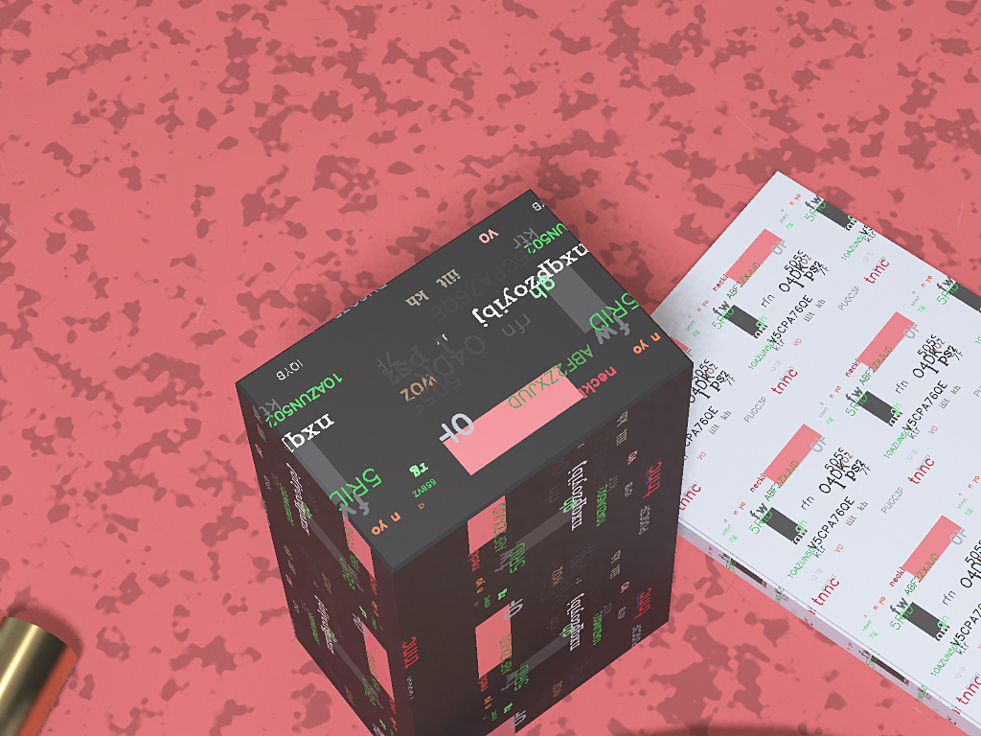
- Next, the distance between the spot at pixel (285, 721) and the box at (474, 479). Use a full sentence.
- Taking depth into account, the spot at pixel (285, 721) and the box at (474, 479) are 17.2 centimetres apart.
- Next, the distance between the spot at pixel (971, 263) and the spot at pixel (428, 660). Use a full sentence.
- Taking depth into account, the spot at pixel (971, 263) and the spot at pixel (428, 660) are 26.5 centimetres apart.
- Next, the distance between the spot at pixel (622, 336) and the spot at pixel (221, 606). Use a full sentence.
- Taking depth into account, the spot at pixel (622, 336) and the spot at pixel (221, 606) are 19.9 centimetres apart.
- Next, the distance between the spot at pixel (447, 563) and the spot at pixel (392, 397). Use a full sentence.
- Taking depth into account, the spot at pixel (447, 563) and the spot at pixel (392, 397) are 4.3 centimetres apart.
